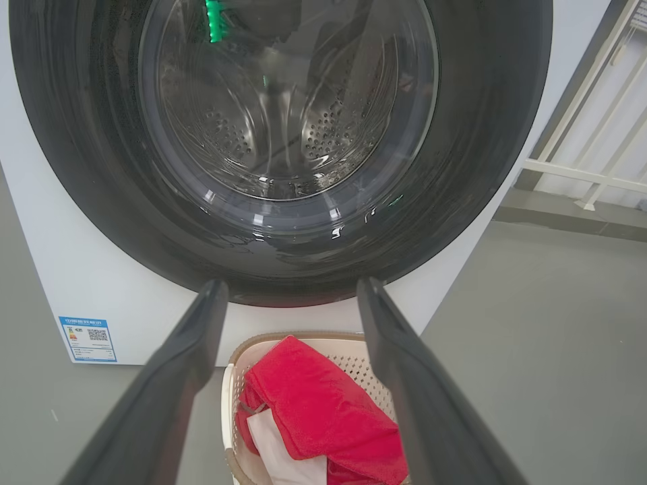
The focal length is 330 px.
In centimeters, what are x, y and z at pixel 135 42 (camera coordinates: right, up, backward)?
(-17.3, 18.5, -28.2)

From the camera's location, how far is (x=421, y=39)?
12.54 inches

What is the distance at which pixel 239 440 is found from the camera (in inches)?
17.11

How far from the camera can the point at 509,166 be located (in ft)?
1.231

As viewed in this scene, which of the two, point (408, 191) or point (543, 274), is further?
point (543, 274)

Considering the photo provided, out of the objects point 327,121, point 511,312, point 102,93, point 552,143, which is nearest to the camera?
point 102,93

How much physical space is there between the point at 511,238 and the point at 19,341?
1462 mm

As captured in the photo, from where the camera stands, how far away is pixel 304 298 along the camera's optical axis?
0.448 m

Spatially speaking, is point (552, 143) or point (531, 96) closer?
point (531, 96)

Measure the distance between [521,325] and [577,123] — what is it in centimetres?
94.7

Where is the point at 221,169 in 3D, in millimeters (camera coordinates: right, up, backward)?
(-126, 90, -396)

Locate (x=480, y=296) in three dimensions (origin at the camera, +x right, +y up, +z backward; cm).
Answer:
(42.6, -14.9, -95.7)

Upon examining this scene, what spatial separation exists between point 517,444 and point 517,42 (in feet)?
2.123

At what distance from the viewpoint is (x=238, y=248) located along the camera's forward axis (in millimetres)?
402

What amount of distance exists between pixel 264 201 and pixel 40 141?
0.802 feet

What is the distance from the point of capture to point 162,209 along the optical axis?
0.353 metres

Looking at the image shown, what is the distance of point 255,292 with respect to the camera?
1.416 ft

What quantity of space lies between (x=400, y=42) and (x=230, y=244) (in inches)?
11.17

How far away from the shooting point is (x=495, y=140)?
1.177ft

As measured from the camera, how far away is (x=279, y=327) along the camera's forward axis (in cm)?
53.4

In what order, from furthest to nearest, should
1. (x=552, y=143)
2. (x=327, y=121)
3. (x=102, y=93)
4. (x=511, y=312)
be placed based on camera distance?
(x=552, y=143) → (x=511, y=312) → (x=327, y=121) → (x=102, y=93)

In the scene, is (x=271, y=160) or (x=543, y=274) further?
(x=543, y=274)

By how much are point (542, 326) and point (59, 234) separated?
106.4cm
